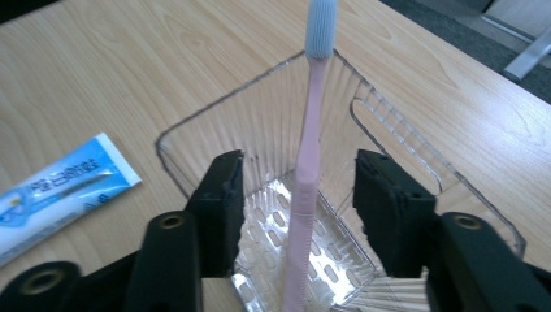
Need depth of the spot at (x=443, y=208) from the camera.
Answer:
103 millimeters
Which of the spot at (x=373, y=290) or the spot at (x=125, y=99) is the shorter distance from the camera?
Answer:
The spot at (x=373, y=290)
Who's closer to the camera, the spot at (x=367, y=125) or the spot at (x=99, y=220)?
Answer:
The spot at (x=367, y=125)
The spot at (x=367, y=13) further away than the spot at (x=504, y=183)? Yes or no?
Answer:
Yes
